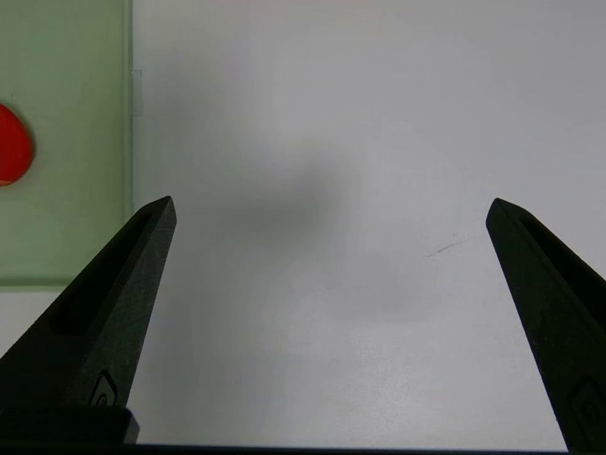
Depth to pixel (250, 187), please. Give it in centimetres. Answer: approx. 26.4 cm
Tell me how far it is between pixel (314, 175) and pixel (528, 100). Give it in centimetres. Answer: approx. 15.1 cm
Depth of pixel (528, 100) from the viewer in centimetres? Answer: approx. 27.3 cm
